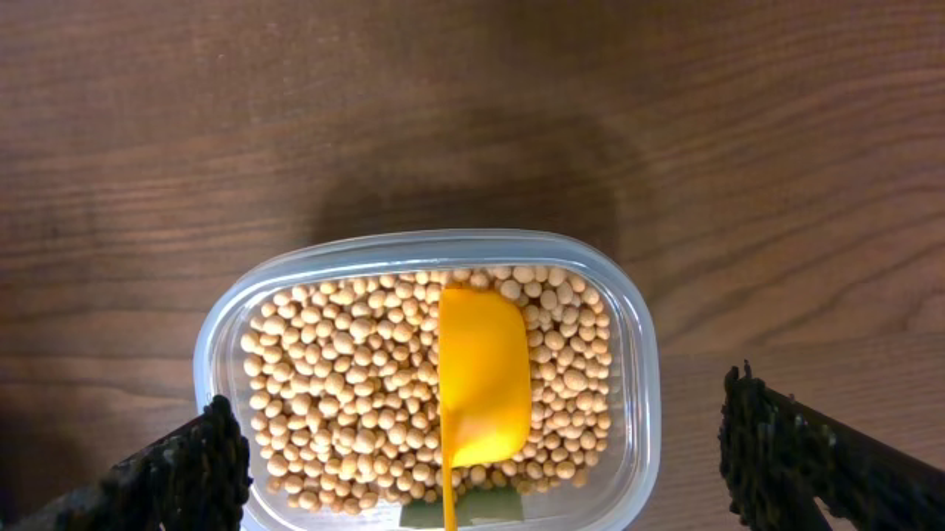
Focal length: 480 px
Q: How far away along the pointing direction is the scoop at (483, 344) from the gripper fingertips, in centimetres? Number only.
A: 6.8
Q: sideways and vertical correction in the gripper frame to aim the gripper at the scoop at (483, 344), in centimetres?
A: right 0.5; down 2.3
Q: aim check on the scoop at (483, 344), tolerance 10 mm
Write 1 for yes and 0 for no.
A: 0
